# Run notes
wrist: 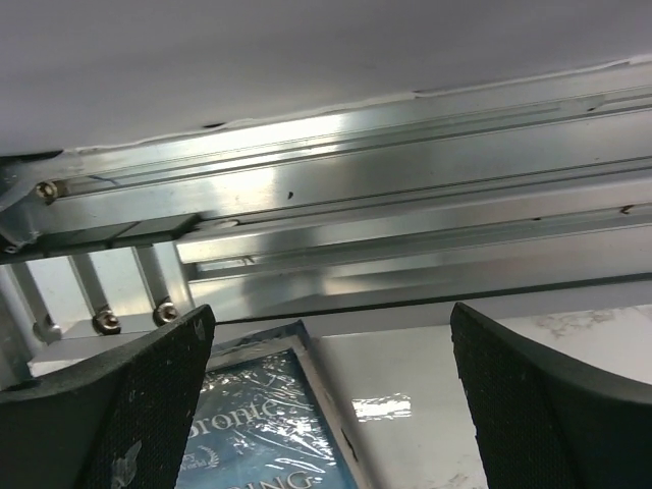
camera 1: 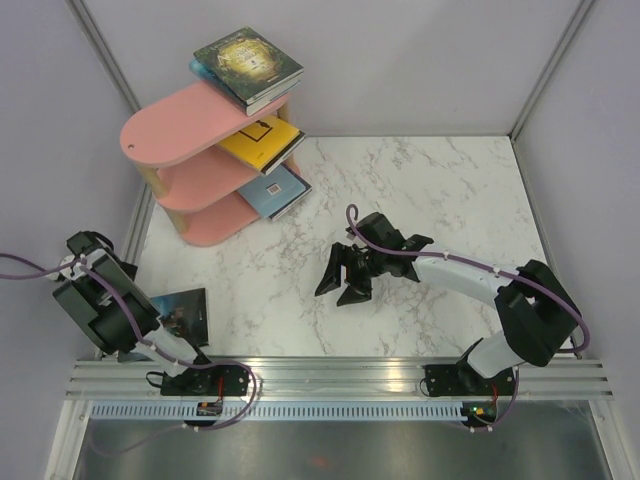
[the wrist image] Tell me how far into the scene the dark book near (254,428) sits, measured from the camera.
roughly 0.149 metres

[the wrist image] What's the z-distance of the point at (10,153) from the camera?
roughly 0.147 metres

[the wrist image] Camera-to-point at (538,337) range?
roughly 0.153 metres

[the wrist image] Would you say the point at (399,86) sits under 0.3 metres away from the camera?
yes

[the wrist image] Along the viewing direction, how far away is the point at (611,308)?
roughly 0.147 metres

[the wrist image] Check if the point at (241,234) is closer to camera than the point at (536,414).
no

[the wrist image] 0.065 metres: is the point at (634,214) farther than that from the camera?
yes

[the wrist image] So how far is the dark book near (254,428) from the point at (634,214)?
roughly 0.156 metres

